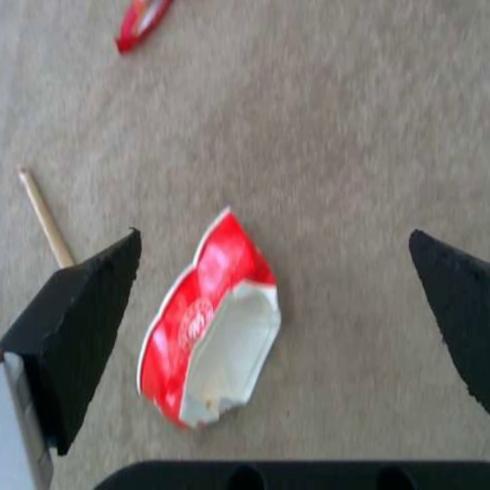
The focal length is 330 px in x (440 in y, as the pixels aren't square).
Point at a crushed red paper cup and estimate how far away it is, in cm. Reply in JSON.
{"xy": [209, 320], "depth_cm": 29.3}
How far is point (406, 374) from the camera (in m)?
0.267
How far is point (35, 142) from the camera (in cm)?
53.8
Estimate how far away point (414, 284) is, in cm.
28.2
